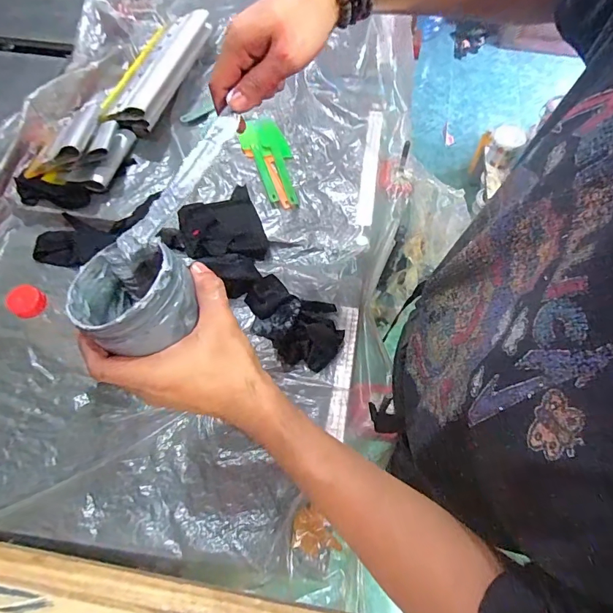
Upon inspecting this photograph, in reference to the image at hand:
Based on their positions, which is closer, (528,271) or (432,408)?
(528,271)

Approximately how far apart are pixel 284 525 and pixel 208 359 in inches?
12.32

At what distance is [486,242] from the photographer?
0.298 meters

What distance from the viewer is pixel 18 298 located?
0.434 meters

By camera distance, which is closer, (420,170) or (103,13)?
(420,170)

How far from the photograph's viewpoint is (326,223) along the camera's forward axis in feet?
2.509

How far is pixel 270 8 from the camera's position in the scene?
32.8cm

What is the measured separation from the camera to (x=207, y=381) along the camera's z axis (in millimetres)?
319

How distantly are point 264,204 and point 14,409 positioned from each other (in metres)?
0.518

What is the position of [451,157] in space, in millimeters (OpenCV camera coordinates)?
(760, -779, 2094)

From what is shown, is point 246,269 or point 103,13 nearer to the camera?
point 246,269

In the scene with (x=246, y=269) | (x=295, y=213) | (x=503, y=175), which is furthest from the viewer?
(x=503, y=175)

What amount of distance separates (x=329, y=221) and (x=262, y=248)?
13.8cm

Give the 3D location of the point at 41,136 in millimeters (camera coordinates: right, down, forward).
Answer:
(-544, -349, 874)

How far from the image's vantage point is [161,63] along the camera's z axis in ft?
2.899

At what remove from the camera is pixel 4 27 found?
1.185 meters

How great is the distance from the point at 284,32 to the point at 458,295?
0.255 metres

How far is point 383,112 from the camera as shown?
36.21 inches

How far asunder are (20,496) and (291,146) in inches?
29.71

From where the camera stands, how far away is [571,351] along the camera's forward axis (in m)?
0.178

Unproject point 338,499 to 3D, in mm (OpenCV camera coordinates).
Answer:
(25, 146, 303)

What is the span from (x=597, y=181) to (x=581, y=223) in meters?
0.021

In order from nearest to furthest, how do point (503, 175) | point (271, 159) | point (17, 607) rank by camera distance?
1. point (17, 607)
2. point (271, 159)
3. point (503, 175)
